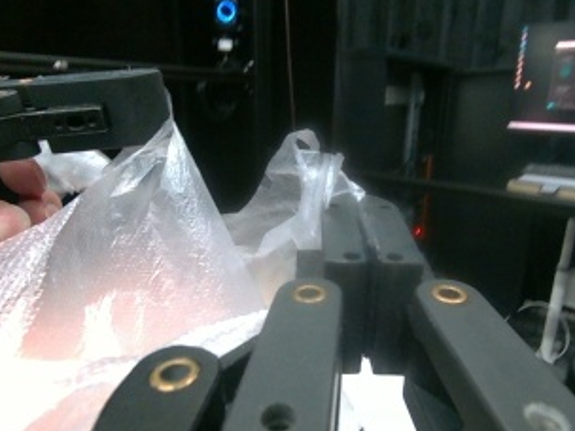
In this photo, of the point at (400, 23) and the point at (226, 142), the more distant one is the point at (400, 23).
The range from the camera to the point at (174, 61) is 1.50 metres.
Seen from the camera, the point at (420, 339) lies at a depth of 0.07 metres.
